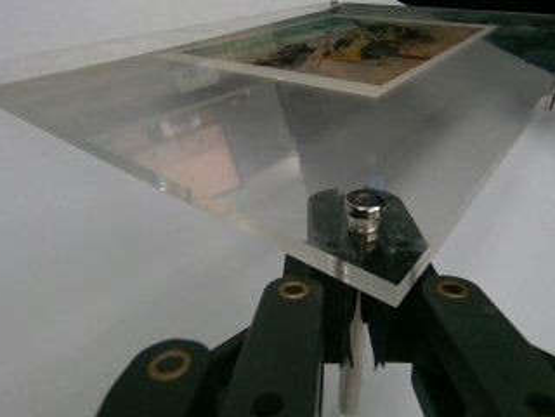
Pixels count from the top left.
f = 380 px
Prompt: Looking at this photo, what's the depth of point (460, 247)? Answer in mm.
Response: 177mm

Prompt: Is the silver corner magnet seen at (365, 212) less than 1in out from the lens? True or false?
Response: false

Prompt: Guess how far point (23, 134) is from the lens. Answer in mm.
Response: 194mm

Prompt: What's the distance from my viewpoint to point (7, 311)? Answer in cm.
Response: 13.1cm

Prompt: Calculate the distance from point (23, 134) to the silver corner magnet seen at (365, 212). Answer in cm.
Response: 18.4cm

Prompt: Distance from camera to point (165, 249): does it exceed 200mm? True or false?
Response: false

